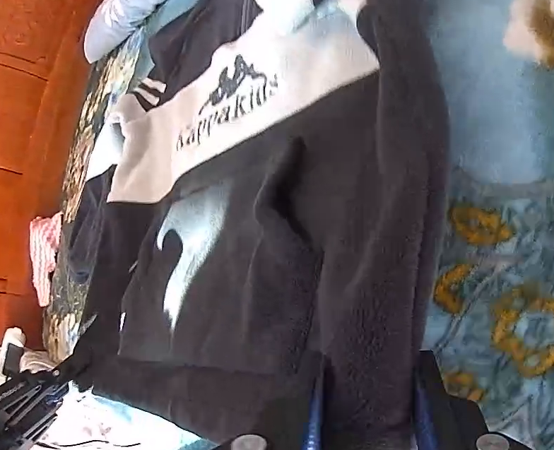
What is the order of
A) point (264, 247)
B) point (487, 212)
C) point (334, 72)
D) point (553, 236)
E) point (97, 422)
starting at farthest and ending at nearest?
point (97, 422) > point (334, 72) > point (264, 247) > point (487, 212) > point (553, 236)

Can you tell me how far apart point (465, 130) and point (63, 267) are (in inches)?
33.52

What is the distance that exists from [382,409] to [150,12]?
0.795 metres

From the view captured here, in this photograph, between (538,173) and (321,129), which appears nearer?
(538,173)

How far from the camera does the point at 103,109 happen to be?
0.839 meters

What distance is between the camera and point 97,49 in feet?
2.841

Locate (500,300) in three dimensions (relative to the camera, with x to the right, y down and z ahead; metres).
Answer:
(0.087, 0.030, 0.153)

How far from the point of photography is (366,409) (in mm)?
109

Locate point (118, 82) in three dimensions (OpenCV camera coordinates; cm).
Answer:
(-32.5, -28.2, 79.4)

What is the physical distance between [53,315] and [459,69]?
0.901 metres

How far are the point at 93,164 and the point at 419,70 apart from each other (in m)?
0.591

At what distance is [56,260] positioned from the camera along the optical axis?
0.911m

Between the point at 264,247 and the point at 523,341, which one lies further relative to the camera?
the point at 264,247

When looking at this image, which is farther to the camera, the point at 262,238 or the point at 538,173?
the point at 262,238

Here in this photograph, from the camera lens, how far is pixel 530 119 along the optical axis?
0.498ft

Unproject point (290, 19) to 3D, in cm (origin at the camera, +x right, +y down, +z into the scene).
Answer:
(0.4, -13.6, 26.5)

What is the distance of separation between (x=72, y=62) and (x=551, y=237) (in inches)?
49.26

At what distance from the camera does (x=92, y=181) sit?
2.071 feet

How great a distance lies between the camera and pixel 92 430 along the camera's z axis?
2.170 feet

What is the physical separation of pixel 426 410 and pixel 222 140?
26.8 cm

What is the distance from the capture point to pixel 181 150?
374 mm

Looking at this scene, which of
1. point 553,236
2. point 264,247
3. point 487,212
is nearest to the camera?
point 553,236

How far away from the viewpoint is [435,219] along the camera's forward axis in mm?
132
